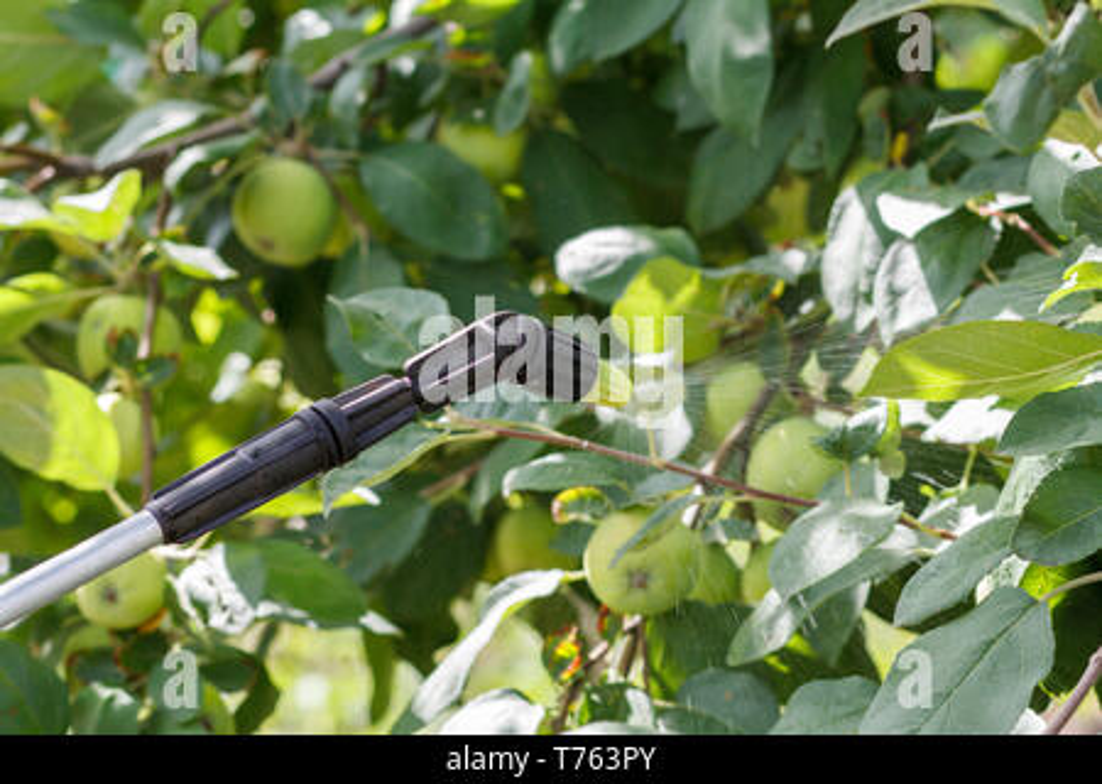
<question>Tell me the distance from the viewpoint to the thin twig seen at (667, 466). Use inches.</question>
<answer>40.0in, roughly.</answer>
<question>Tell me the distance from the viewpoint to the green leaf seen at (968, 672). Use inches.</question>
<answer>32.7in, roughly.</answer>
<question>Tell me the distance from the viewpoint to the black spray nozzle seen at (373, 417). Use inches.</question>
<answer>30.5in, roughly.</answer>
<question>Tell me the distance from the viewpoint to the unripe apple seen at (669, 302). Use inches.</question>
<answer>43.8in, roughly.</answer>
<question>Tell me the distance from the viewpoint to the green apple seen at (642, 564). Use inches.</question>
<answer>40.2in, roughly.</answer>
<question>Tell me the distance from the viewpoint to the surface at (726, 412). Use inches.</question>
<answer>44.4in, roughly.</answer>
